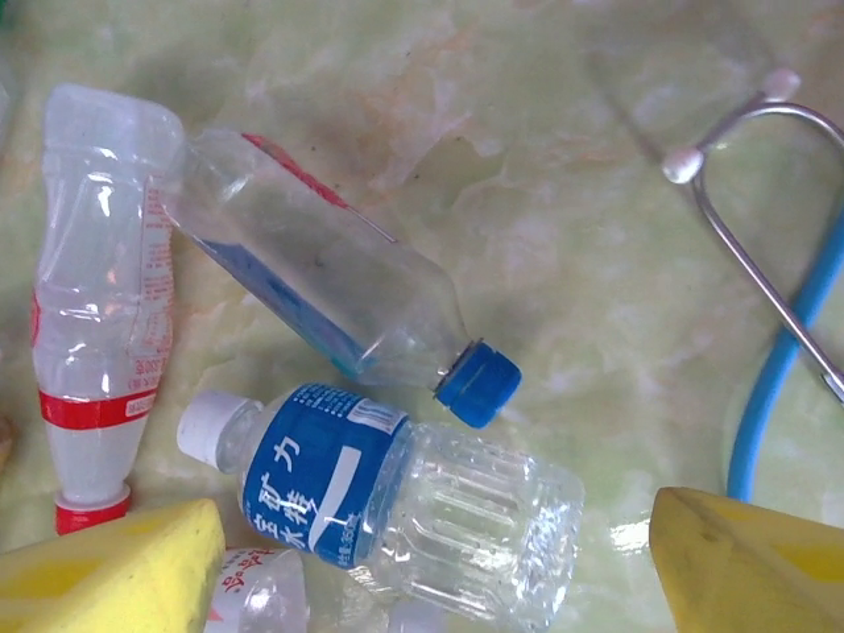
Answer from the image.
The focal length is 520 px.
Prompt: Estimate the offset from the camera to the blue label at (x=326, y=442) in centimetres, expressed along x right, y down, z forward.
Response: (-3.6, 4.5, 18.6)

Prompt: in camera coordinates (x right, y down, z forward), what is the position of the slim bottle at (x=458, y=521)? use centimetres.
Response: (1.2, 7.2, 18.2)

